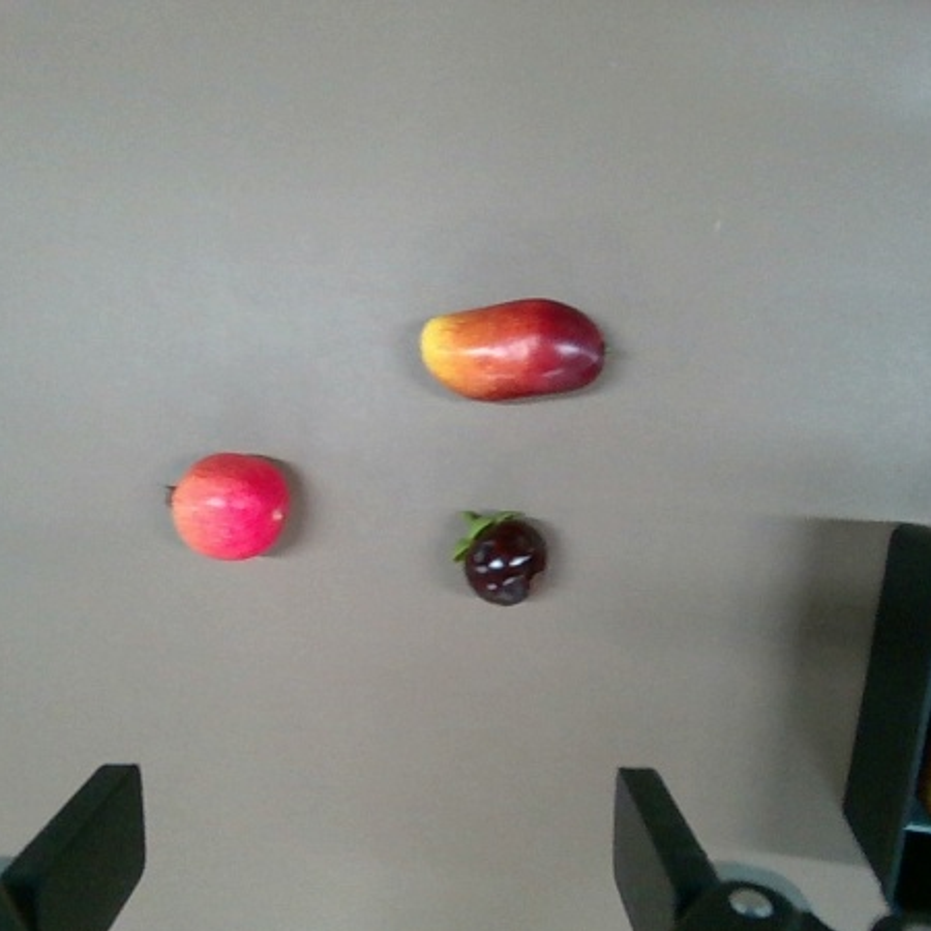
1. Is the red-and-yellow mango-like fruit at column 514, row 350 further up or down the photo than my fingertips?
up
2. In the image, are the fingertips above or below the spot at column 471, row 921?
above
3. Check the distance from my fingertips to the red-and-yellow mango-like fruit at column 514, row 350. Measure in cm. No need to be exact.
39 centimeters
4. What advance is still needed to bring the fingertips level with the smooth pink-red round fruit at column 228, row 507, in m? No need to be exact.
0.38 meters
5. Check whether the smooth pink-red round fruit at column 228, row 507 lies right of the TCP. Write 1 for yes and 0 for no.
0
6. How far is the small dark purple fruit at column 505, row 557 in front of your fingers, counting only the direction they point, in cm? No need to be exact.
38 centimeters
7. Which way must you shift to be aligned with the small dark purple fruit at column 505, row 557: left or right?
right
